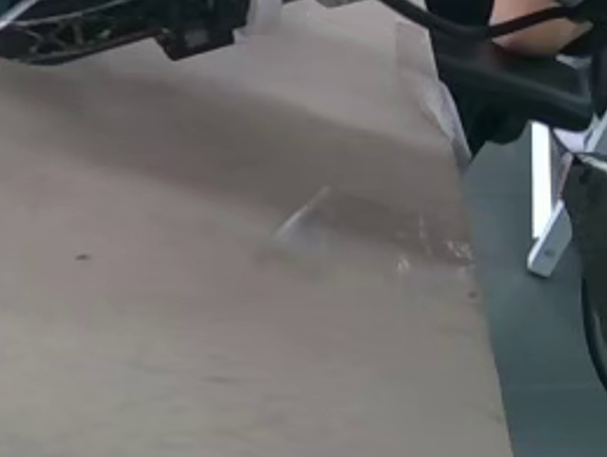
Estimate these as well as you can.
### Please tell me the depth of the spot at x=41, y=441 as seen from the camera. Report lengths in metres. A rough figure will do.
roughly 0.23 metres

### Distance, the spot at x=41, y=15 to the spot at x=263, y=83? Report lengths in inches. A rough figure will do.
roughly 5 inches

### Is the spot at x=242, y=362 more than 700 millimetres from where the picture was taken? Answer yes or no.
no

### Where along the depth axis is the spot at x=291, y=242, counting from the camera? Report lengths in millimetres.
roughly 327 millimetres

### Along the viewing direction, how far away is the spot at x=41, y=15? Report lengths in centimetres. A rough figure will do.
roughly 32 centimetres

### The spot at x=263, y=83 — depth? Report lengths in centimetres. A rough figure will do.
roughly 41 centimetres

